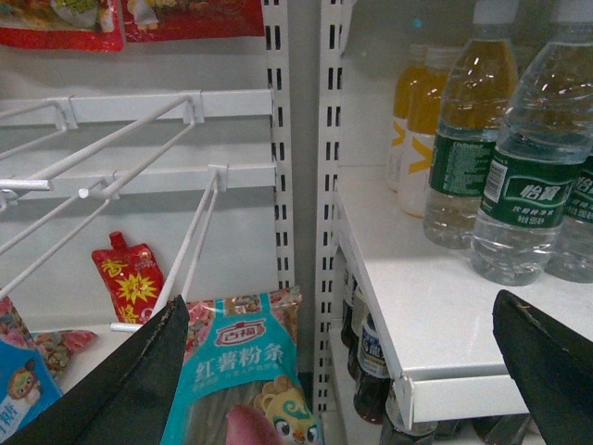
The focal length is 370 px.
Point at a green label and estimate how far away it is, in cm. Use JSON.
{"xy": [461, 162], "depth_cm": 34.0}
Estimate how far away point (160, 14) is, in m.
0.390
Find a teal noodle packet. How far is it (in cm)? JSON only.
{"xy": [239, 396], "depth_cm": 46.0}
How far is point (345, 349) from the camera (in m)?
0.658
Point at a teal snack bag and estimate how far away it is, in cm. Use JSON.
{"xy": [30, 389], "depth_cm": 38.2}
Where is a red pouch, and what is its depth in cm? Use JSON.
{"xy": [131, 273], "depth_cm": 57.9}
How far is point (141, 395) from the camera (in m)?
0.075
